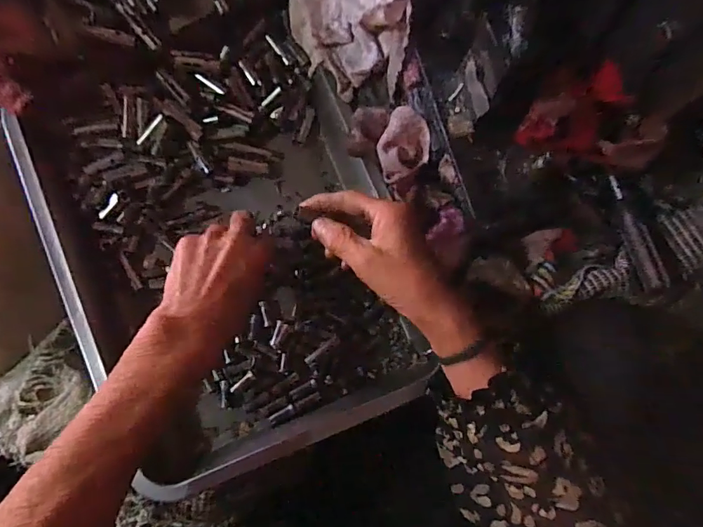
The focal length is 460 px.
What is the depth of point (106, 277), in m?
0.374
